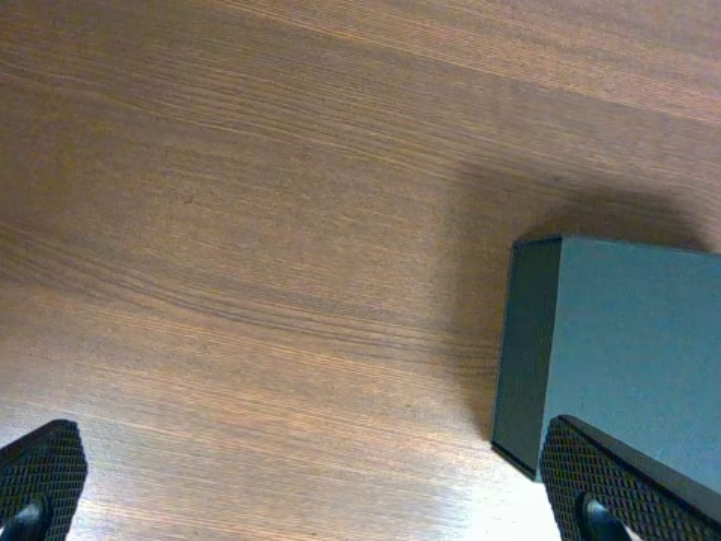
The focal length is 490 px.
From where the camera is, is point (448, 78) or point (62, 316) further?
point (448, 78)

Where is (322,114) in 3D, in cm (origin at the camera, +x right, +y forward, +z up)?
(-3.5, 43.3, 13.8)

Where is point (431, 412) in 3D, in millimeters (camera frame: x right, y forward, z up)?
(62, 438, -125)

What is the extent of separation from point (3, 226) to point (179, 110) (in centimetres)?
18.2

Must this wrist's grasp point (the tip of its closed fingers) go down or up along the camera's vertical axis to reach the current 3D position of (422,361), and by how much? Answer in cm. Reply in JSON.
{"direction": "down", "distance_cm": 4.6}

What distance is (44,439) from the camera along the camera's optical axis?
78 millimetres

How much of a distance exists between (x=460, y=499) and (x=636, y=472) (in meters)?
0.408

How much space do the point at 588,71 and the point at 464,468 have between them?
378mm

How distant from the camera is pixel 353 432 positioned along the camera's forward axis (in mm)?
429

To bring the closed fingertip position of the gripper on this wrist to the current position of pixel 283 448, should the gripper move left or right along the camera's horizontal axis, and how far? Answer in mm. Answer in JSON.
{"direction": "left", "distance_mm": 58}

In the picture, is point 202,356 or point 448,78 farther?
point 448,78

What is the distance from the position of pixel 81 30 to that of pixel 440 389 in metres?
0.449

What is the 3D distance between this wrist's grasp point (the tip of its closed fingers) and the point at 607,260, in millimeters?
340

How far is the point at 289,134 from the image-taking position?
42.9 centimetres

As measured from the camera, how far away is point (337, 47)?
437 millimetres

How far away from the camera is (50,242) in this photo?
398 mm

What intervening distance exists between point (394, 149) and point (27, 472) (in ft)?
1.321

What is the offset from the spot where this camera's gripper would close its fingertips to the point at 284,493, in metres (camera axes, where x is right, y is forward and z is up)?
(-0.057, 0.324, -0.160)

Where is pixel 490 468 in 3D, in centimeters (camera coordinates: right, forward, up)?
(11.5, 44.4, -17.6)

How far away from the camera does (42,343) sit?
1.295 feet

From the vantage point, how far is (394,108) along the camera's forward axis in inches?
17.41

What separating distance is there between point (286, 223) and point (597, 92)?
31.1cm

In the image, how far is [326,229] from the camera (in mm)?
431

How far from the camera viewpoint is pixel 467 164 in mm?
449

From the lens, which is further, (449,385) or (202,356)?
(449,385)
